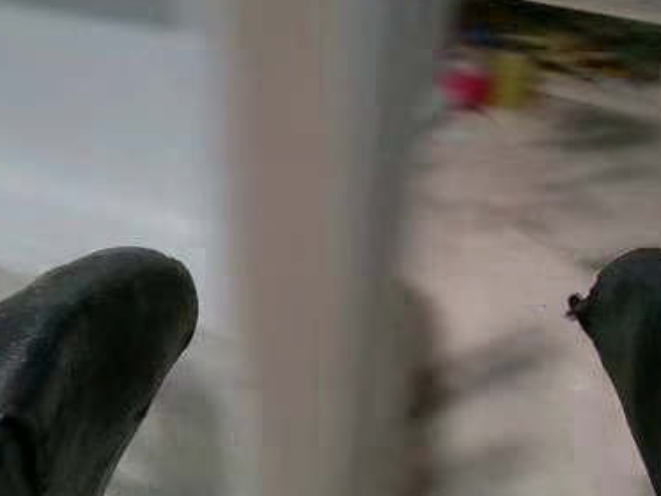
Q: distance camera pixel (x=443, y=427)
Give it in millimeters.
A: That's 1020 millimeters.
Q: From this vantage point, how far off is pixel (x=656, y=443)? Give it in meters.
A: 0.088 meters.
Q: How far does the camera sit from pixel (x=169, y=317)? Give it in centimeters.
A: Somewhere near 9.9 centimeters.
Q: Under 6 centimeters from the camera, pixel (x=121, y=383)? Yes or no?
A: no
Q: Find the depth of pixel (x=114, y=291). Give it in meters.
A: Around 0.083 meters.
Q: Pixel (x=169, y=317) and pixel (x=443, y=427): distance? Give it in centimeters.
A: Roughly 96.8 centimeters.
